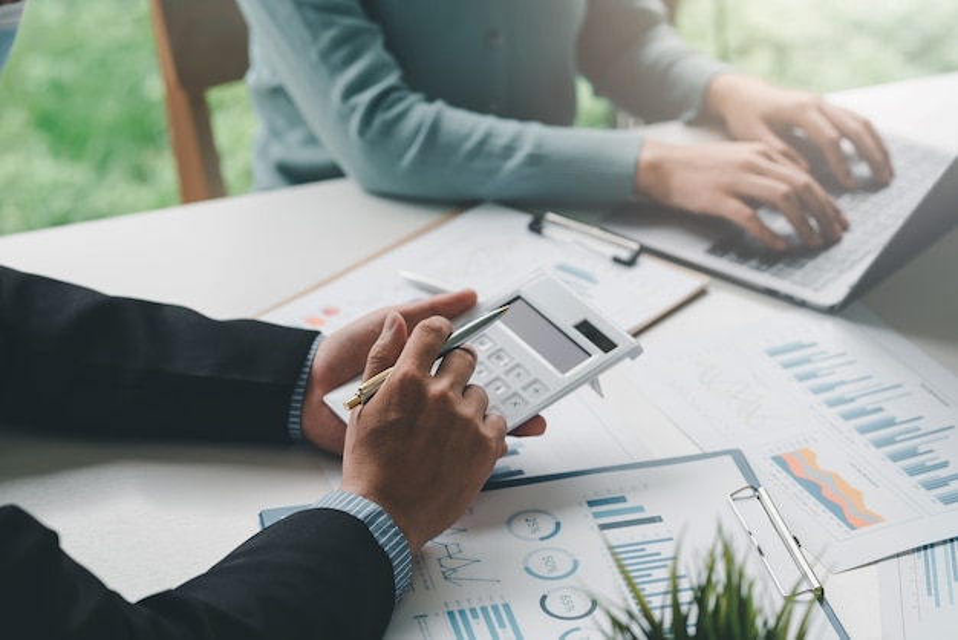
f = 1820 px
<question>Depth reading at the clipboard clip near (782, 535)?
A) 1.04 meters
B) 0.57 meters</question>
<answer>A</answer>
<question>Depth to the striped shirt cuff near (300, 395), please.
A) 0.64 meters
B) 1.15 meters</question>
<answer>B</answer>
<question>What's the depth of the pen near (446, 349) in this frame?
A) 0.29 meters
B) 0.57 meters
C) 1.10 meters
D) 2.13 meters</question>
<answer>C</answer>
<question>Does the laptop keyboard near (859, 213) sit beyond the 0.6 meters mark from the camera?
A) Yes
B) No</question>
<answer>A</answer>
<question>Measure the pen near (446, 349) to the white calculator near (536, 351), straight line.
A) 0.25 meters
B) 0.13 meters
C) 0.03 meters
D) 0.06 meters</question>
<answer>D</answer>
